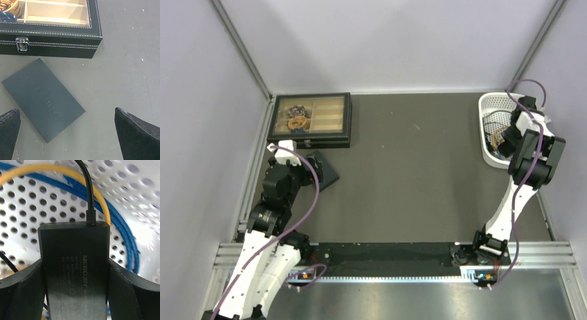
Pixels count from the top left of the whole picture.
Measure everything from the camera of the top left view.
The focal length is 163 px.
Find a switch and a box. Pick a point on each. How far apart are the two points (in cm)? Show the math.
Switch: at (22, 44), depth ≈ 34.6 cm
Box: at (43, 98), depth ≈ 34.4 cm
Offset across the image ≈ 12.3 cm
Depth offset = 34.6 − 34.4 = 0.2 cm
Total distance = √(offset across the image² + depth offset²) = √(12.3² + 0.2²) = 12.3 cm
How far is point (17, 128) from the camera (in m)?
0.143
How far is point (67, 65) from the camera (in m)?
0.398
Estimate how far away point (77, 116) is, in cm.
34.8
